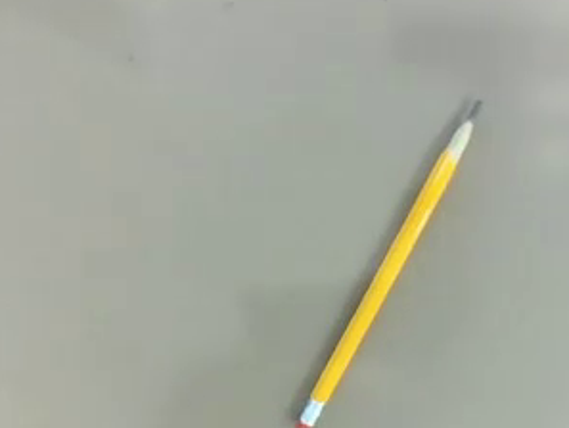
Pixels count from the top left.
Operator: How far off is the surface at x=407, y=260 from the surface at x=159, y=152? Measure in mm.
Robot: 110 mm.
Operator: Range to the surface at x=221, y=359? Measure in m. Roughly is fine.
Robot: 0.30 m.
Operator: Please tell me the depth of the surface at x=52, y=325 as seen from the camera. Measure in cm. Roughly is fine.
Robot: 30 cm.
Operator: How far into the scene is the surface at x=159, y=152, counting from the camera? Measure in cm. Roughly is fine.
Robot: 28 cm.
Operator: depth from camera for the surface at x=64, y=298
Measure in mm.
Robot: 294 mm.
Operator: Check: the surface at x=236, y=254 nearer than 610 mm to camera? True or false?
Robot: True.
